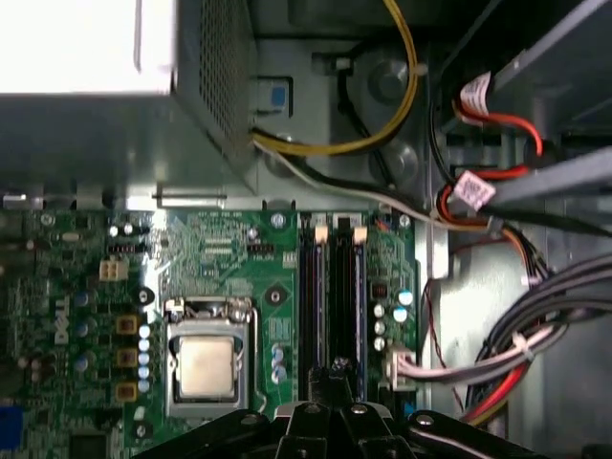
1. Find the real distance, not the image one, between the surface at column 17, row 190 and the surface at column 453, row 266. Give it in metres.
about 0.26 metres
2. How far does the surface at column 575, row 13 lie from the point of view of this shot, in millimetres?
about 117 millimetres
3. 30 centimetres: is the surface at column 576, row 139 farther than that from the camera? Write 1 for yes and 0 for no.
0
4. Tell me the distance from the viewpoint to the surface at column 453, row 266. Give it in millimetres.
about 234 millimetres
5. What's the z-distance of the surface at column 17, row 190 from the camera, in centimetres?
about 21 centimetres
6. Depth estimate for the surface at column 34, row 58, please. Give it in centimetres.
about 8 centimetres
